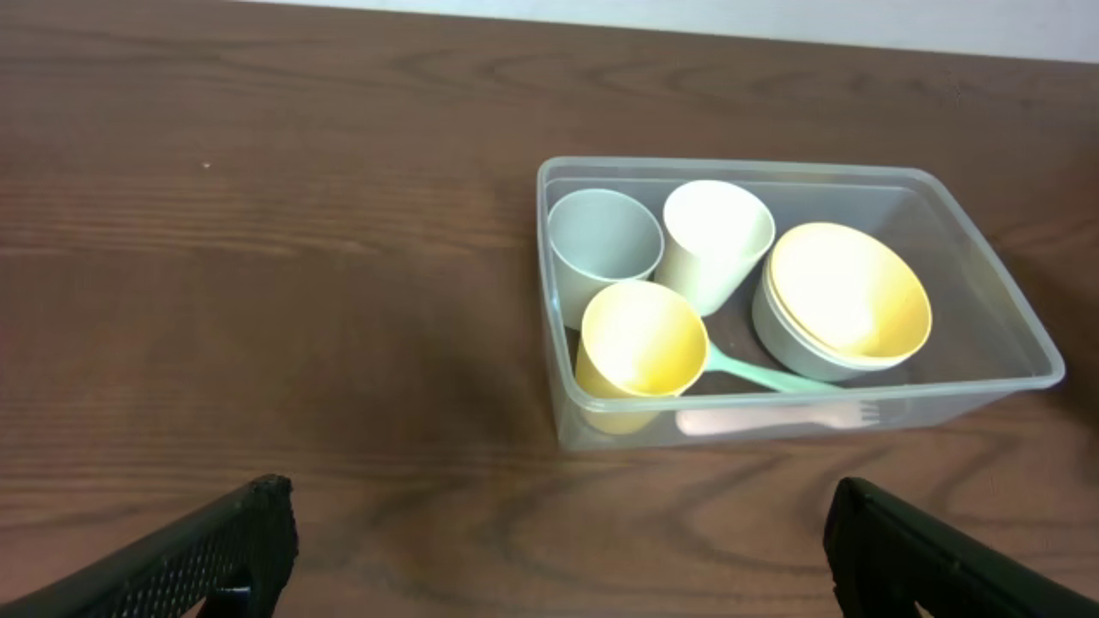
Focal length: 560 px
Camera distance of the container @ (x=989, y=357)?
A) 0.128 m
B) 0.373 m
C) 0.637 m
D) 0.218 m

B) 0.373 m

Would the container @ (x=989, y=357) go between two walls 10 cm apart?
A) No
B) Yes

A) No

